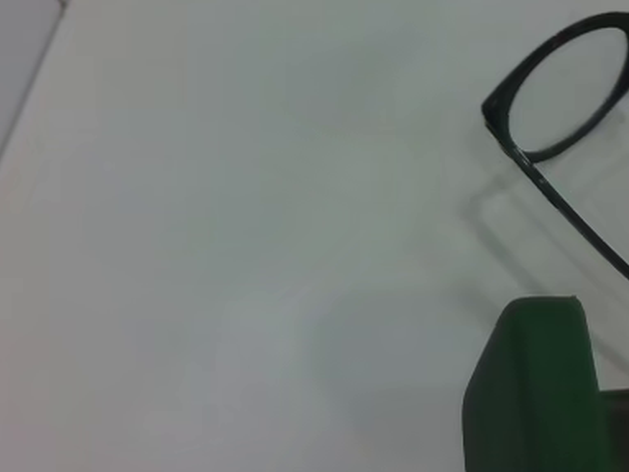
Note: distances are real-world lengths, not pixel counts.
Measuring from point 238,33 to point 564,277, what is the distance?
0.200m

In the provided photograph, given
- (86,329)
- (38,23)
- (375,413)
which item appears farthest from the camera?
(38,23)

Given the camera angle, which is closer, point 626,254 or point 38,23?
point 626,254

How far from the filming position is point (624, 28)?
35.8 centimetres

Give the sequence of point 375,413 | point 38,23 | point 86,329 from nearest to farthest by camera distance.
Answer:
point 375,413 < point 86,329 < point 38,23

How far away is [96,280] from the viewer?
40.1 cm

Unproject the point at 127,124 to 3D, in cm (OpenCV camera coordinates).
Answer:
(-8.3, -5.0, 44.5)

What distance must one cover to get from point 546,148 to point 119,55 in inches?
8.37

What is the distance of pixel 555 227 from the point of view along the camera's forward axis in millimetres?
348

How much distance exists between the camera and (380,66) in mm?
419

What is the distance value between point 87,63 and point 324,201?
6.19 inches

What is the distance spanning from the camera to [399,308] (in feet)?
1.148

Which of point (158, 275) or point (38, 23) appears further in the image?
point (38, 23)

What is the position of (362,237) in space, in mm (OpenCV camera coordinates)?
(18, 1, 372)

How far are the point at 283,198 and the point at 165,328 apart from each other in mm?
68

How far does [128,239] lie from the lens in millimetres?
407

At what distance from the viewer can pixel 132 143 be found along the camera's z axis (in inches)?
17.20

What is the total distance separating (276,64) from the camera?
1.435 ft

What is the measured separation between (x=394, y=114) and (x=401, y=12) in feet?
0.192

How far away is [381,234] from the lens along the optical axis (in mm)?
370

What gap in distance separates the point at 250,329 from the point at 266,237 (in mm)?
40

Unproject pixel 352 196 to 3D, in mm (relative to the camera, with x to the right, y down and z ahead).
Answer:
(15, -15, 384)

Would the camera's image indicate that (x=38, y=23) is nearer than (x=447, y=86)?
No
